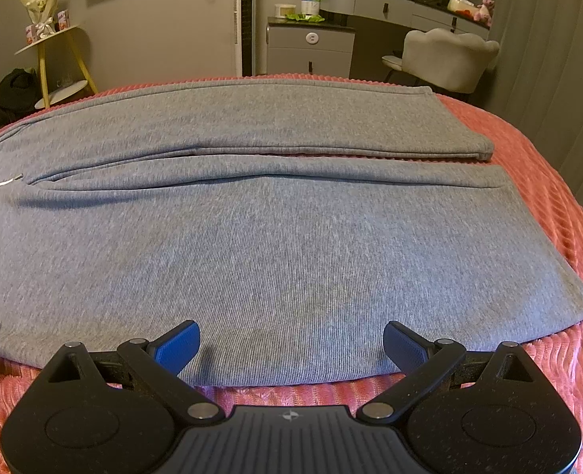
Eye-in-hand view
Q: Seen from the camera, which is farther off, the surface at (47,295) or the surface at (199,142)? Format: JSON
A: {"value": "surface at (199,142)"}
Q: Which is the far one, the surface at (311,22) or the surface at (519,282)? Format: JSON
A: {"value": "surface at (311,22)"}
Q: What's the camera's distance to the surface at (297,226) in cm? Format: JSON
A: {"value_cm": 21.6}
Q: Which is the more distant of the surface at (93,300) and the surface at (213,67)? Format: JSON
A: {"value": "surface at (213,67)"}
